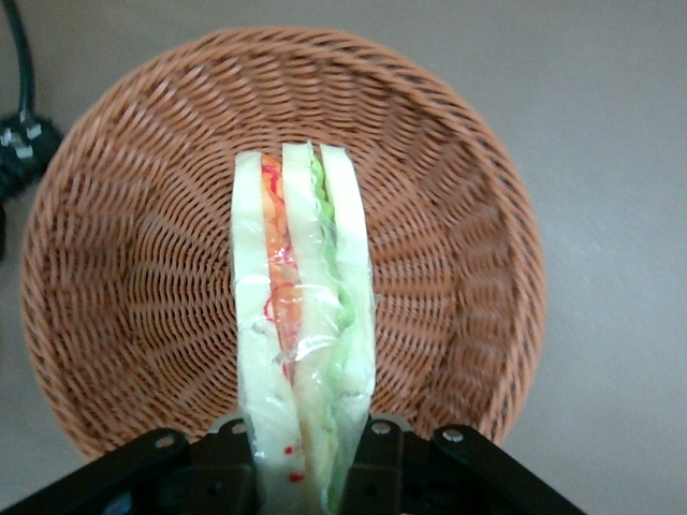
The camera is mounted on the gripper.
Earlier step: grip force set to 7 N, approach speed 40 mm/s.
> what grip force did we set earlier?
7 N
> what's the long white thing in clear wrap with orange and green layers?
It's a plastic-wrapped sandwich on white bread.
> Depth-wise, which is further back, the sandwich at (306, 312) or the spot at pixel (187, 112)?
the spot at pixel (187, 112)
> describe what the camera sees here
A black gripper is at a wrapped white-bread sandwich over a round brown wicker basket on a grey surface, with a black cable and connector at the left edge.
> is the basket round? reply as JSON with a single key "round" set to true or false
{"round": true}
